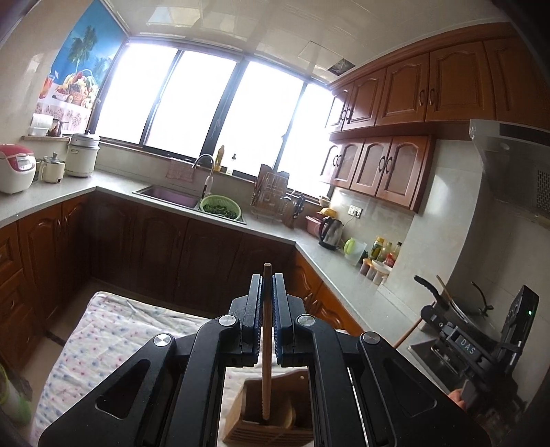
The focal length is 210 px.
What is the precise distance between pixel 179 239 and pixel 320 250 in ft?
3.098

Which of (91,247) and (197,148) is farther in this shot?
(197,148)

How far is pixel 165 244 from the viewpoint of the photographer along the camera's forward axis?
4.206 ft

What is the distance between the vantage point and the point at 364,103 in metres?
1.233

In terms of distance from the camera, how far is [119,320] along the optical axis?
1.255 ft

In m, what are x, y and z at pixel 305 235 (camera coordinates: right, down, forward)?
(0.338, 0.079, 1.729)

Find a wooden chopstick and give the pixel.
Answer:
(265, 344)

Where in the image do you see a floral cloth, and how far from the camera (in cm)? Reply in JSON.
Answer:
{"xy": [103, 340], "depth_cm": 30.4}

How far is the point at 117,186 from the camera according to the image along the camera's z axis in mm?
1204

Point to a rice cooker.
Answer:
(15, 169)

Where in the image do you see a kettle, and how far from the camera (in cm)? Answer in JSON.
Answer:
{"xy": [332, 232], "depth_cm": 154.4}

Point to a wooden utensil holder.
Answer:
(272, 425)

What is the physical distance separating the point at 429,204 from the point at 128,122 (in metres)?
2.486

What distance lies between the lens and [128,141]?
5.456 feet

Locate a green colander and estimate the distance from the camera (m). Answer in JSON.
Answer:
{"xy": [220, 207], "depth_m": 1.588}

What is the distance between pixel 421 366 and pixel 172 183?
198.1 centimetres

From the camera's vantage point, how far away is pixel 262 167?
1771 millimetres

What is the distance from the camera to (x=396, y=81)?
91.2 cm

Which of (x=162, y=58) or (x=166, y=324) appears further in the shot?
(x=162, y=58)

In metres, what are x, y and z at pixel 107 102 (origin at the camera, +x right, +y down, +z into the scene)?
(-1.629, -1.282, 1.466)

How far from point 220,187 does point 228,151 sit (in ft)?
1.112

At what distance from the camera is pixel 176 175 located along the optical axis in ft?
5.505
